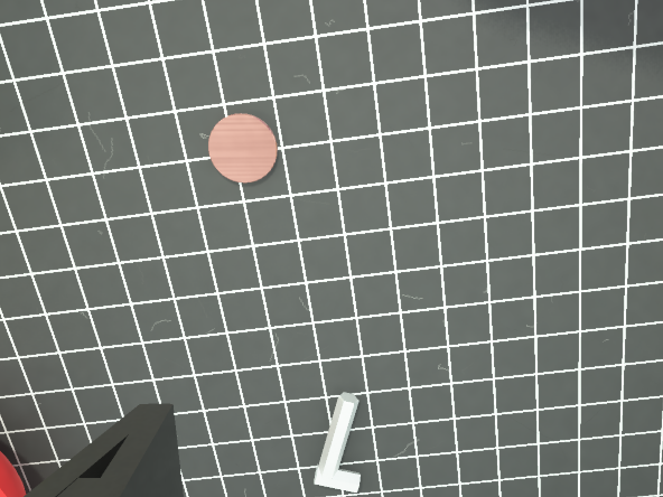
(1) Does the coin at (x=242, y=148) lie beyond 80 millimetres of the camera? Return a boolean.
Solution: true
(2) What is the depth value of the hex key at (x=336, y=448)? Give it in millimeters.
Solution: Its depth is about 206 millimetres.
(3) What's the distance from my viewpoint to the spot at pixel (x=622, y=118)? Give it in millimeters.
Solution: Roughly 170 millimetres.
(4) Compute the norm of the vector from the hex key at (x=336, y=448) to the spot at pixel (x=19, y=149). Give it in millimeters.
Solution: My estimate is 146 millimetres.
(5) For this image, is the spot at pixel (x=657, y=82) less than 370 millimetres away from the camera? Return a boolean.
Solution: true
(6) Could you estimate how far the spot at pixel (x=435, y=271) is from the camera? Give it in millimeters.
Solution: It's about 189 millimetres away.
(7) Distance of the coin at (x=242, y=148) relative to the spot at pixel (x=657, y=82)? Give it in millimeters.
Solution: The distance is about 126 millimetres.
